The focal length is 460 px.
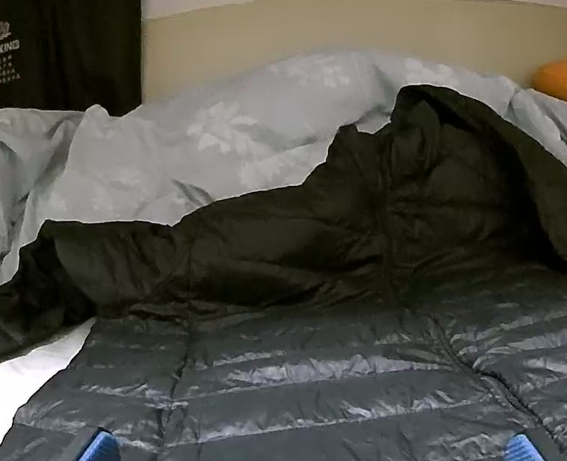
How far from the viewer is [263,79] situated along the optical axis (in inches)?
27.94

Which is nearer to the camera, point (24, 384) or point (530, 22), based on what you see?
point (24, 384)

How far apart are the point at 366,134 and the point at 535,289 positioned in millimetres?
242

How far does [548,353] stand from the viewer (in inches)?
9.32

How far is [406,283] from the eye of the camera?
43.9 cm

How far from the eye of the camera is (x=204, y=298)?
399 mm

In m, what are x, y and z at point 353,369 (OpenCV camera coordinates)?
(0.041, 0.080, 0.256)

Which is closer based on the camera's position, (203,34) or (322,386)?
(322,386)

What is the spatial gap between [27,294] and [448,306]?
0.427 meters

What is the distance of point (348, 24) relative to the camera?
107.0 cm

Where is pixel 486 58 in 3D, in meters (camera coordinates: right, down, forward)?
(0.530, -0.481, 1.085)

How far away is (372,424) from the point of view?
19.7 cm

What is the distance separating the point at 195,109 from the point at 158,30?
1.660 feet

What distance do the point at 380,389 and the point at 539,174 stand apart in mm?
391

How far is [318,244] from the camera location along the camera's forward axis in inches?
16.87

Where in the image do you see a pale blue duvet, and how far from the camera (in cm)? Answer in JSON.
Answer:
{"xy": [162, 152], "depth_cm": 66.9}

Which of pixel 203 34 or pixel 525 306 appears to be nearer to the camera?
pixel 525 306

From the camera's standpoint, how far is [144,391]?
25.2 centimetres
